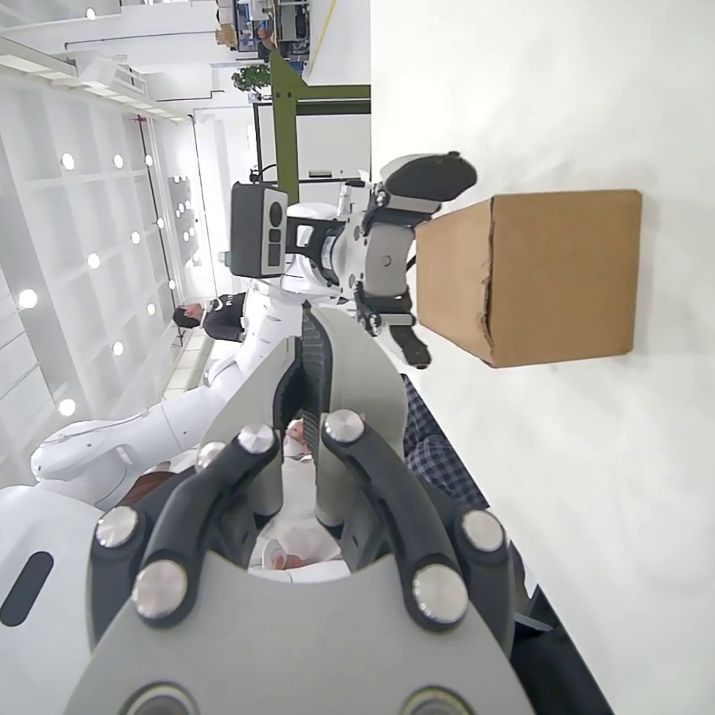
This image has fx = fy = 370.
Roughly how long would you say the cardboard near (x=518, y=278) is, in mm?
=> 118 mm.
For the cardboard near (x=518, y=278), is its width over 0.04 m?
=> Yes.
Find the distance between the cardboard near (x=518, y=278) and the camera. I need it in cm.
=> 17.4 cm.
